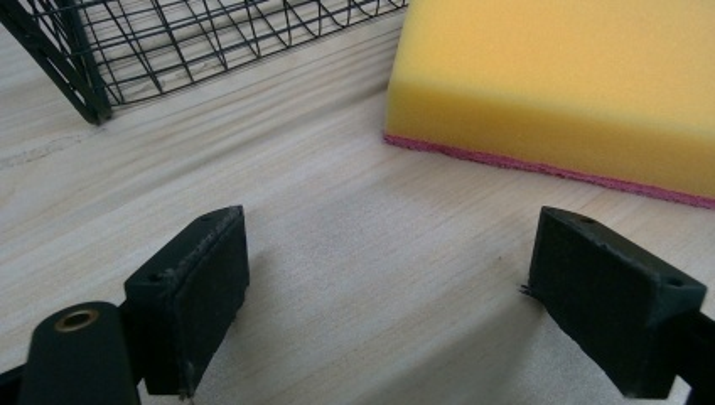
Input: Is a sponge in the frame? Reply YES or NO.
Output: YES
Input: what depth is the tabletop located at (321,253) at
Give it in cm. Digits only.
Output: 11.0
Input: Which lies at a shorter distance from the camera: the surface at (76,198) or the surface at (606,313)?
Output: surface at (606,313)
